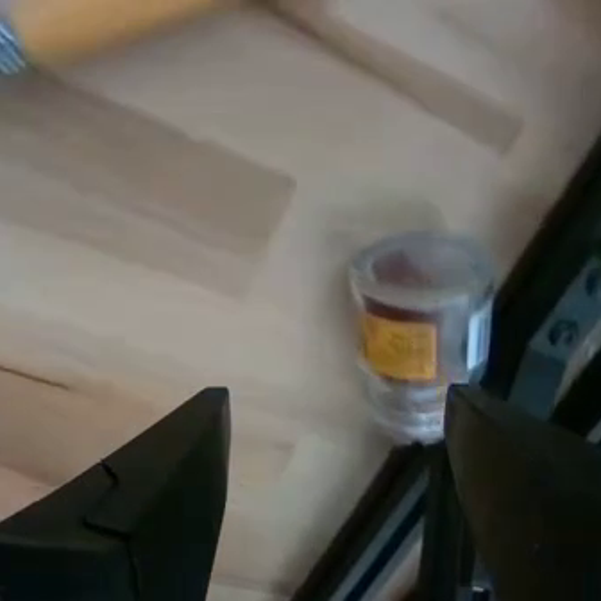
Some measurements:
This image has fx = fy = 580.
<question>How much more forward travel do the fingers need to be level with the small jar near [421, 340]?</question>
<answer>5.9 cm</answer>
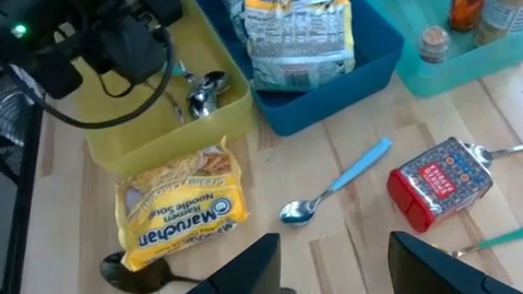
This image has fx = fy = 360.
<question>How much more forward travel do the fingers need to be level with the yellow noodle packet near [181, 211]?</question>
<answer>23.2 cm</answer>
